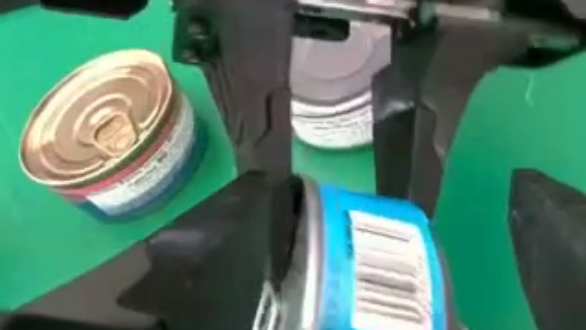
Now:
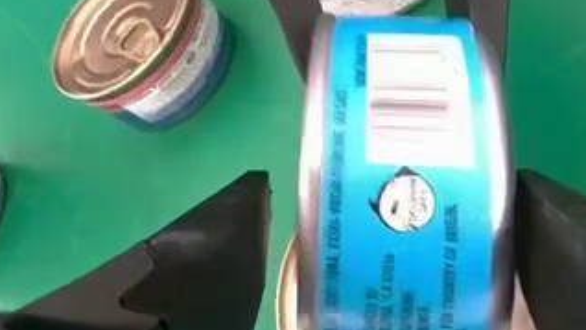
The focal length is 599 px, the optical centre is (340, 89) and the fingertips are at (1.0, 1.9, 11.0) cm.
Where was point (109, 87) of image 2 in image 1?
[77, 177]
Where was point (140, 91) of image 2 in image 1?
[107, 184]
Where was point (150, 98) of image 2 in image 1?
[115, 192]
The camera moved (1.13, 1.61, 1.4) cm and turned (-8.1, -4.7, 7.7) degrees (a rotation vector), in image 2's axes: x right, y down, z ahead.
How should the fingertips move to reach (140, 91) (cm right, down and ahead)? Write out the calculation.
Same point in image 1: (107, 184)
Lens distortion: small
Without the rotation = (107, 184) rotated by (8.1, 4.7, -7.7) degrees = (173, 123)
Parallax in x = 173 - 140 = 33 px
Pixels from centre = 173 - 340 = -167 px
Depth = (focal length · move right - pixels from centre · move ahead) / parallax = (599 · 1.13 - (-167) · 1.4) / 33 = (676.87 - (-233.8)) / 33 = 910.67 / 33 = 27.6 cm
Right of the camera = (x - centre x) · depth / focal length = (140 - 340) · 27.6 / 599 = -9.2 cm
Down from the camera = (y - centre y) · depth / focal length = (91 - 89) · 27.6 / 599 = 0.1 cm
Offset = (right, down, depth) - fingertips = (-9.2, 0.1, 27.6) - (1.0, 1.9, 11.0) = (-10.2, -1.8, 16.6) cm
If I closed now, would that point be between the fingertips? no
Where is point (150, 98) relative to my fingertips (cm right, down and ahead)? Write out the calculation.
Same point in image 1: (115, 192)
Lens distortion: small
Without the rotation = (115, 192) rotated by (8.1, 4.7, -7.7) degrees = (182, 130)
Parallax in x = 182 - 150 = 32 px
Pixels from centre = 182 - 340 = -158 px
Depth = (focal length · move right - pixels from centre · move ahead) / parallax = (599 · 1.13 - (-158) · 1.4) / 32 = (676.87 - (-221.2)) / 32 = 898.07 / 32 = 28.1 cm
Right of the camera = (x - centre x) · depth / focal length = (150 - 340) · 28.1 / 599 = -8.9 cm
Down from the camera = (y - centre y) · depth / focal length = (98 - 89) · 28.1 / 599 = 0.4 cm
Offset = (right, down, depth) - fingertips = (-8.9, 0.4, 28.1) - (1.0, 1.9, 11.0) = (-9.9, -1.5, 17.1) cm
If I closed now, would that point be between the fingertips? no
